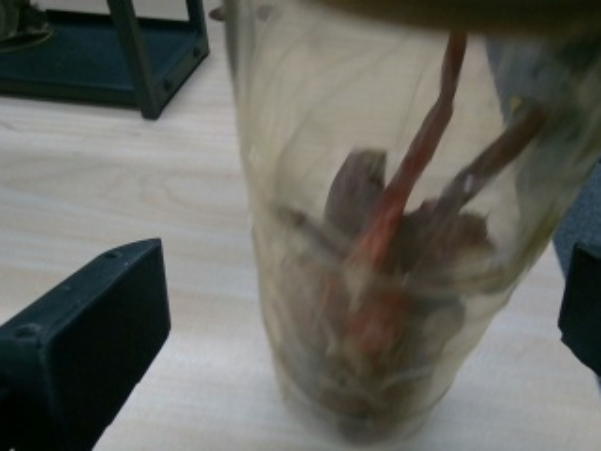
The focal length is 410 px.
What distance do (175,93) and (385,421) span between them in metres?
0.271

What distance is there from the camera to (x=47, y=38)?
33.4cm

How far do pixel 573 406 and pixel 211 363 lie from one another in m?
0.143

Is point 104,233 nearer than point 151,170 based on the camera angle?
Yes

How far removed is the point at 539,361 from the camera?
0.162 m

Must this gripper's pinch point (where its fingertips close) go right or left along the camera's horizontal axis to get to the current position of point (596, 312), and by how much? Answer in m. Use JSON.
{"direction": "right", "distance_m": 0.042}

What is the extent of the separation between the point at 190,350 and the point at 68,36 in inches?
11.66

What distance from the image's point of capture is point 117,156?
0.258 meters

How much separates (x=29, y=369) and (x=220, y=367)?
11.5 centimetres

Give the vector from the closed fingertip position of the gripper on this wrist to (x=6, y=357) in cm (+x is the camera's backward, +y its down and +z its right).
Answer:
(5.6, 0.9, -5.5)

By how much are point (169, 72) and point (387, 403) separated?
26.4 cm

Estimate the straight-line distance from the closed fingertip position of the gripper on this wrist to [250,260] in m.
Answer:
0.098

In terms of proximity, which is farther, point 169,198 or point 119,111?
point 119,111

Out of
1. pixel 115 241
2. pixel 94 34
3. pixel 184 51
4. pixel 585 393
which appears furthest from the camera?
pixel 94 34

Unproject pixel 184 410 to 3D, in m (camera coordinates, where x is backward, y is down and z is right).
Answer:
(-0.153, 0.069, -0.043)

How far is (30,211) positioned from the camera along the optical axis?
22.6cm

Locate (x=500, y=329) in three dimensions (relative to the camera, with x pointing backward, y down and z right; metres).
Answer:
(-0.173, 0.046, 0.088)

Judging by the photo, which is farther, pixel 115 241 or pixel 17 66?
pixel 17 66

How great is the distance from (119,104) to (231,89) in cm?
8.0

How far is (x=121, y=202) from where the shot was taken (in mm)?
231

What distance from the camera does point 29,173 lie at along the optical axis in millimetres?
248

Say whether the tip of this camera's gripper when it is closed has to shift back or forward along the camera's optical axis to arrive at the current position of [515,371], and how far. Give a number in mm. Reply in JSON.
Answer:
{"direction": "forward", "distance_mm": 49}

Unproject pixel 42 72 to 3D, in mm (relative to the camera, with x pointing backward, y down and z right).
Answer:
(-296, -108, -181)

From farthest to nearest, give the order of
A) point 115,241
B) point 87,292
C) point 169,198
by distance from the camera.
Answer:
point 169,198
point 115,241
point 87,292

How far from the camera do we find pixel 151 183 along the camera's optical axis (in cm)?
24.1

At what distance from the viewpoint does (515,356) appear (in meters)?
0.165

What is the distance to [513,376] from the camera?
0.520 ft
